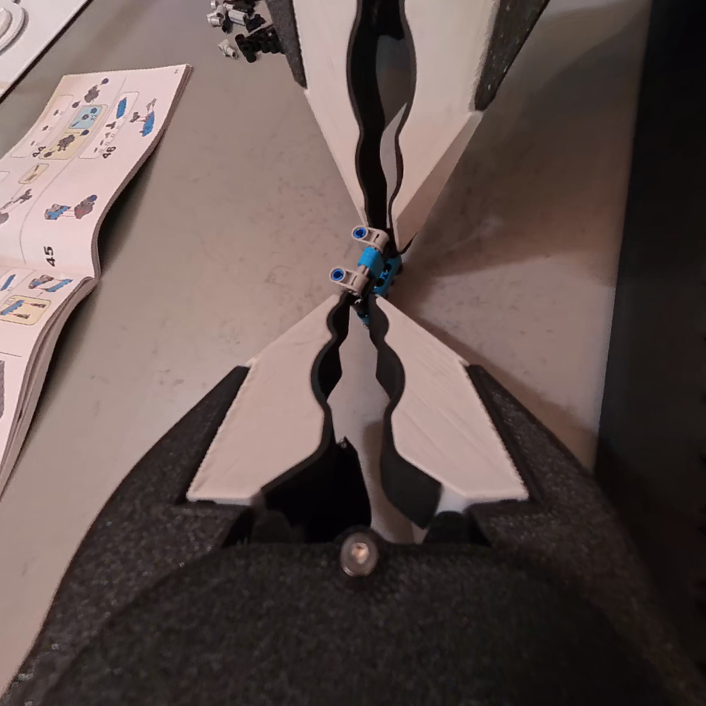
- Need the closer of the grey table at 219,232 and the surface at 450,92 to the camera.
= surface at 450,92
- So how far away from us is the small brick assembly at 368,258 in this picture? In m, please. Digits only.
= 0.141
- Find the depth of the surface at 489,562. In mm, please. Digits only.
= 52
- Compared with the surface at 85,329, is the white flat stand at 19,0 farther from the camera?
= Yes
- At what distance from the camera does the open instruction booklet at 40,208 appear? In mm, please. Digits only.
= 227
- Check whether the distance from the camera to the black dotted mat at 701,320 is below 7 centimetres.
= No
